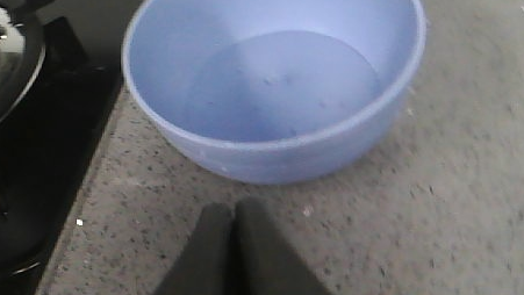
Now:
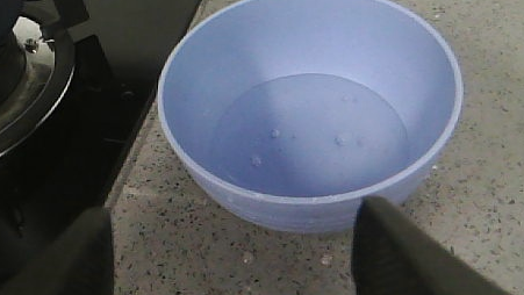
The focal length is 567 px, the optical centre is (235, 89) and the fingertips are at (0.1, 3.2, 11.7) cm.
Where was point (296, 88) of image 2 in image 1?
[267, 46]
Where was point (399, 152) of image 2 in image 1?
[370, 94]
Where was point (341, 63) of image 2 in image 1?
[308, 17]
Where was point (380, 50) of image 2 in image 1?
out of view
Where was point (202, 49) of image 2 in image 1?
[166, 12]
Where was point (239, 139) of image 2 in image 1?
[213, 99]
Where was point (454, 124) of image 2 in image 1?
[418, 56]
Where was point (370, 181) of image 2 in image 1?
[338, 120]
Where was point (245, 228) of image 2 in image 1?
[226, 187]
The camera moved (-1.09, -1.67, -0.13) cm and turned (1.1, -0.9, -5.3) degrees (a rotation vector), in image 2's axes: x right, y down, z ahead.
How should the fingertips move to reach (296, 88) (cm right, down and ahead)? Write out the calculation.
Match in image 1: (267, 46)
Lens distortion: small
Corrected for the turn = (267, 46) rotated by (-1.1, 0.9, 5.3) degrees = (279, 60)
Parallax in y = 60 − 88 = -28 px
Pixels from centre = 60 − 89 = -29 px
Depth = (focal length × move down − pixels from centre × move ahead) / parallax = (567 × (-1.67) − (-29) × (-0.13)) / (-28) = (-946.89 − 3.77) / (-28) = -950.66 / (-28) = 34.0 cm
Right of the camera = (x − centre x) × depth / focal length = (296 − 235) × 34.0 / 567 = 3.7 cm
Down from the camera = (y − centre y) × depth / focal length = (88 − 89) × 34.0 / 567 = -0.1 cm
From the fingertips = (right, down, depth) − fingertips = (3.7, -0.1, 34.0) − (0.1, 3.2, 11.7) = (3.6, -3.3, 22.3) cm
Between the fingers? no
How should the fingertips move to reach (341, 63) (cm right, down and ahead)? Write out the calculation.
Match in image 1: (308, 17)
Lens distortion: small
Corrected for the turn = (308, 17) rotated by (-1.1, 0.9, 5.3) degrees = (323, 35)
Parallax in y = 35 − 63 = -28 px
Pixels from centre = 35 − 89 = -54 px
Depth = (focal length × move down − pixels from centre × move ahead) / parallax = (567 × (-1.67) − (-54) × (-0.13)) / (-28) = (-946.89 − 7.02) / (-28) = -953.91 / (-28) = 34.1 cm
Right of the camera = (x − centre x) × depth / focal length = (341 − 235) × 34.1 / 567 = 6.4 cm
Down from the camera = (y − centre y) × depth / focal length = (63 − 89) × 34.1 / 567 = -1.6 cm
From the fingertips = (right, down, depth) − fingertips = (6.4, -1.6, 34.1) − (0.1, 3.2, 11.7) = (6.3, -4.8, 22.4) cm
Between the fingers? no
